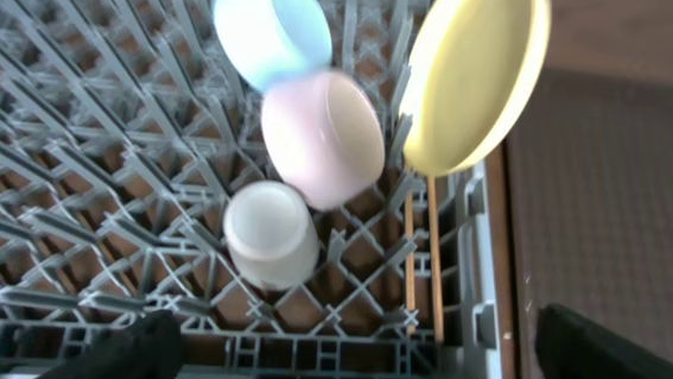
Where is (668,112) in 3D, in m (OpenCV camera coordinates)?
(0.411, -0.095, 0.453)

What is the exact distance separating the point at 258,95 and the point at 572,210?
356 millimetres

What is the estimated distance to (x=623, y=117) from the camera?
447 mm

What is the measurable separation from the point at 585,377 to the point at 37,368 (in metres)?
0.38

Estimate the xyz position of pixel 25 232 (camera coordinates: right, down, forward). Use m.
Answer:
(-0.266, 0.037, 0.339)

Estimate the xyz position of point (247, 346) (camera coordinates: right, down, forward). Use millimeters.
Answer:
(-75, 133, 329)

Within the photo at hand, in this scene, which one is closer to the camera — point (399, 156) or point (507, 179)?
point (399, 156)

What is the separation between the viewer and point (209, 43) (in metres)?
0.43

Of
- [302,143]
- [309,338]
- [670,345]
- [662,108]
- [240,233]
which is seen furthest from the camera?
[662,108]

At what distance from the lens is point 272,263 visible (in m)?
0.26

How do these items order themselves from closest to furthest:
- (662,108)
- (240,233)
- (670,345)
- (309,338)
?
(240,233)
(309,338)
(670,345)
(662,108)

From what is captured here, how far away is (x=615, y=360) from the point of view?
6.6 centimetres

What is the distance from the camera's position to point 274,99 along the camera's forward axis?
296 mm

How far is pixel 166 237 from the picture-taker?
0.35 metres

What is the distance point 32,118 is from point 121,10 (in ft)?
0.45

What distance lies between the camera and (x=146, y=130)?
0.39m

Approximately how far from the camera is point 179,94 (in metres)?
0.40

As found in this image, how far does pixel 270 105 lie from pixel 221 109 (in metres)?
0.06

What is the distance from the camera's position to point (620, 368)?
6.4 cm

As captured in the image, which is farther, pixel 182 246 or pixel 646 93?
pixel 646 93

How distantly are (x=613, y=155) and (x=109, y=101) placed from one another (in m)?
0.55

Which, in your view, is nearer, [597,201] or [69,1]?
[69,1]

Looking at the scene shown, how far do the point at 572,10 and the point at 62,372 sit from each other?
63.4 cm
